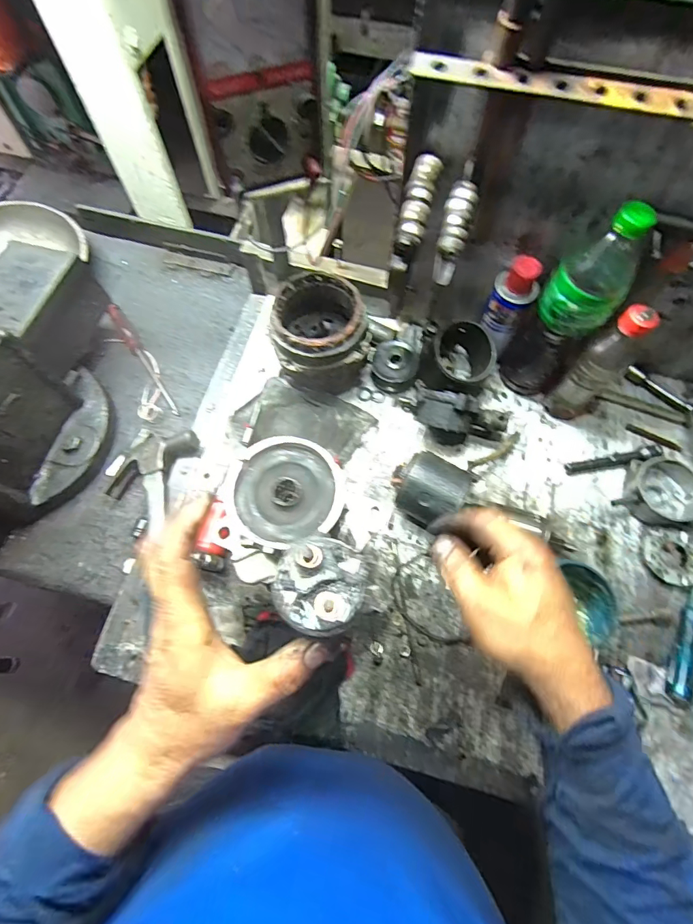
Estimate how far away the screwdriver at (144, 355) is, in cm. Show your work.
Edge pixels: (107, 306), (179, 413)
True size parallel to the image plane ≈ 20.6 cm
Size in pixels = √((179 - 107)² + (413 - 306)²) = 129 px
Focal length ≈ 430 px
Depth = focal length · true size / size in pixels = 430 · 20.6 / 129 = 68.7 cm
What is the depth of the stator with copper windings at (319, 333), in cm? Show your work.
Edge pixels: (319, 272), (319, 393)
True size parallel to the image plane ≈ 16.7 cm
Size in pixels = 393 - 272 = 121 px
Depth = focal length · true size / size in pixels = 430 · 16.7 / 121 = 59.3 cm
